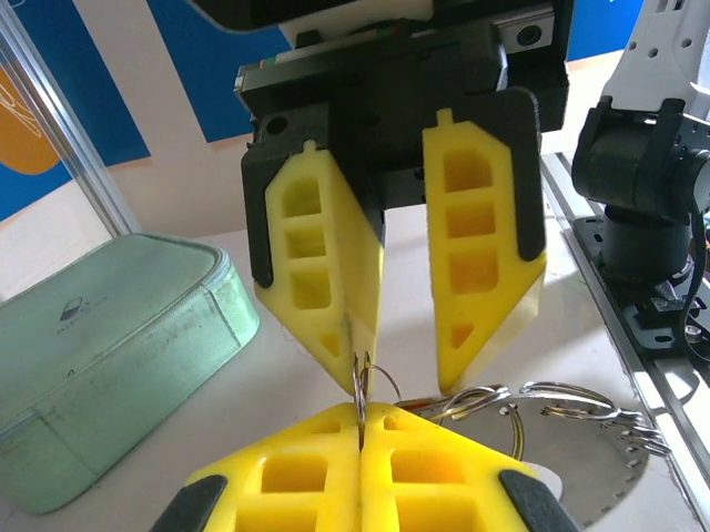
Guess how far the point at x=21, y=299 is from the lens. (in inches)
About 17.9 inches.
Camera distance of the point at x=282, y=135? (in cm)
About 11.7 centimetres.
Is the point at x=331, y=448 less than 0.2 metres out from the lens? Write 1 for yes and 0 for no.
1
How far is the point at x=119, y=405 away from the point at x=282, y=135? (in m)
About 0.322 metres.
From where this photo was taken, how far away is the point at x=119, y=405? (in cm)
About 34.7 centimetres.
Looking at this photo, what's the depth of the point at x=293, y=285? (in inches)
About 4.3 inches.
